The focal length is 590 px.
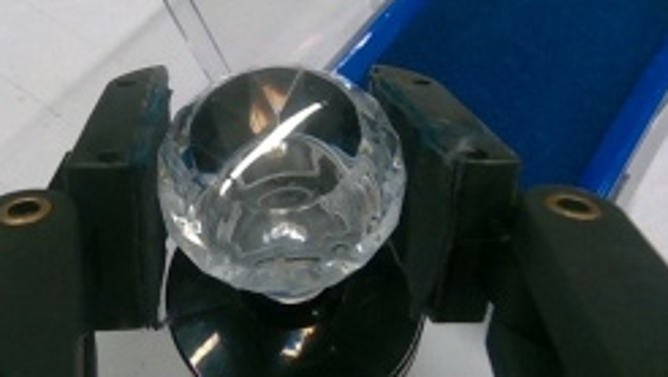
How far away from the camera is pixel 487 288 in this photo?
0.298ft

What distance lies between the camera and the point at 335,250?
8.6 cm

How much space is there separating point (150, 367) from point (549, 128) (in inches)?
5.01

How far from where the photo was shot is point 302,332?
0.347 ft

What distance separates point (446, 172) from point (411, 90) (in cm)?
2.5

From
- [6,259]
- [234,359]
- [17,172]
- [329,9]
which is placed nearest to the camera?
[6,259]

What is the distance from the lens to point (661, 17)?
19.6cm

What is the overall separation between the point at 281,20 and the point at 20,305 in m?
0.17

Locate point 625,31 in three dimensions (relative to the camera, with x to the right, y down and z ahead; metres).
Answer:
(0.088, -0.048, 0.193)

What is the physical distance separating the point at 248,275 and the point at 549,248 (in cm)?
3.9

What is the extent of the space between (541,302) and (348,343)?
40mm

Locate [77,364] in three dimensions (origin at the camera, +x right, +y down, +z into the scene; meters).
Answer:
(-0.024, 0.017, 0.053)

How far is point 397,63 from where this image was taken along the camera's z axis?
184mm

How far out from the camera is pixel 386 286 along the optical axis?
110 millimetres

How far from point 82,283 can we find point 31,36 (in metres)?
0.18

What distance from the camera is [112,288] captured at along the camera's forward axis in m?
0.08

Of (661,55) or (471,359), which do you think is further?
(661,55)

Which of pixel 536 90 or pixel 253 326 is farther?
pixel 536 90

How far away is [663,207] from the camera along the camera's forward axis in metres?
0.18

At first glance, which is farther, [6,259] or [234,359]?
[234,359]

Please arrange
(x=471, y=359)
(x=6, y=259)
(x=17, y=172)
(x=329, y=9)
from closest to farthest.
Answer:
(x=6, y=259)
(x=471, y=359)
(x=17, y=172)
(x=329, y=9)

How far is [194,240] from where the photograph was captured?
85 millimetres

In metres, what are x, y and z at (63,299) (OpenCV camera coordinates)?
(-0.028, 0.012, 0.059)
